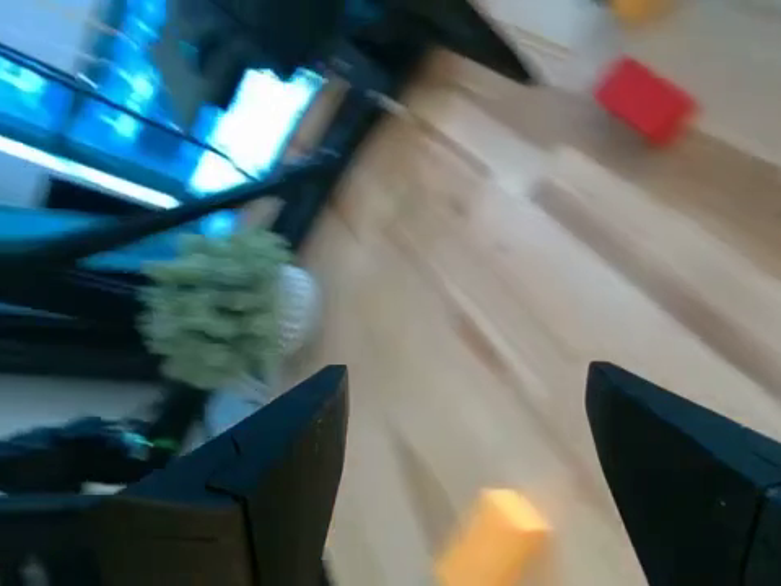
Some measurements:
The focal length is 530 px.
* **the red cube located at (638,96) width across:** 3.0 centimetres
